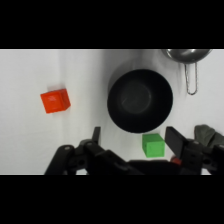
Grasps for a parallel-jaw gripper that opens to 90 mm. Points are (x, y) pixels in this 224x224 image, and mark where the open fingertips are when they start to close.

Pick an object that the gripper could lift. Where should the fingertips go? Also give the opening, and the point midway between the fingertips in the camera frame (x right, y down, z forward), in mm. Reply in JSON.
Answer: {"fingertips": [[142, 90], [154, 66]], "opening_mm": 70, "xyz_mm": [100, -97, 335]}

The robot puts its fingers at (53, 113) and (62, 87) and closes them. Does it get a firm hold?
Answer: Yes

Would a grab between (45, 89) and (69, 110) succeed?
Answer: Yes

